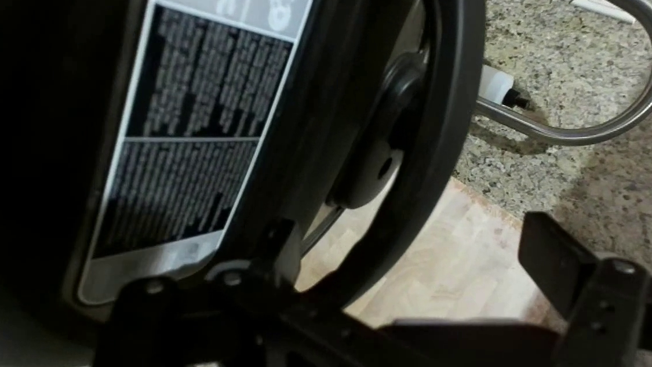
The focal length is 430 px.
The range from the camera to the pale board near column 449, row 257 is 50 centimetres.
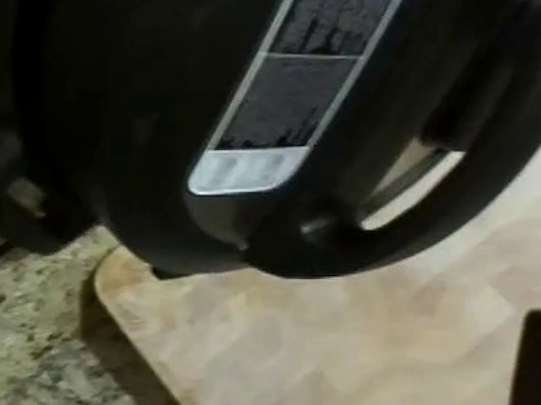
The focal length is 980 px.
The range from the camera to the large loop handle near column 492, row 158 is 32 centimetres.
